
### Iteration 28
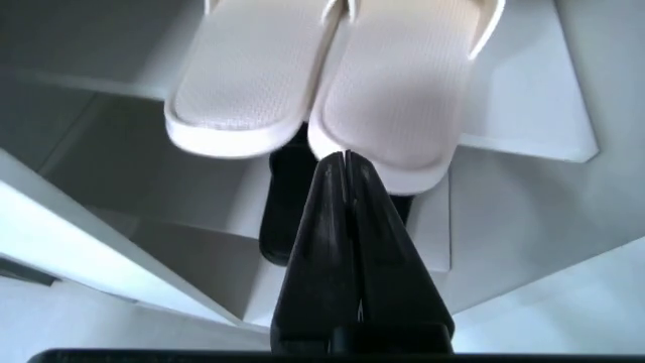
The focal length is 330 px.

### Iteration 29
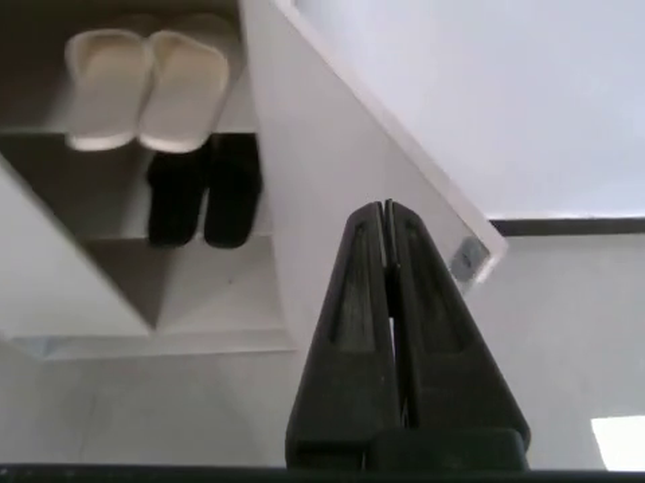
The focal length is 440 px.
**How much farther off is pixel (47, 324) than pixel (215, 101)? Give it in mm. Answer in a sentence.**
Depth difference is 303 mm.

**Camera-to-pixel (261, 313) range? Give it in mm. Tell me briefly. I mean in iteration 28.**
Looks like 556 mm.

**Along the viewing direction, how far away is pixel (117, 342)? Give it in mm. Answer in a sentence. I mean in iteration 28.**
It's about 676 mm away.

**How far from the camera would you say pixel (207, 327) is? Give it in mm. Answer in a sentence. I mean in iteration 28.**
I'd estimate 681 mm.

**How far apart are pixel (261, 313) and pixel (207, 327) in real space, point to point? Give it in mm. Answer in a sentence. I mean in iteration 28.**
I'd say 202 mm.

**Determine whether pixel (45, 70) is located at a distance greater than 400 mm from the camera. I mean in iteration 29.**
Yes

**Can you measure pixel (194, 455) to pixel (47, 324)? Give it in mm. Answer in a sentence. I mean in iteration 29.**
I'd say 369 mm.

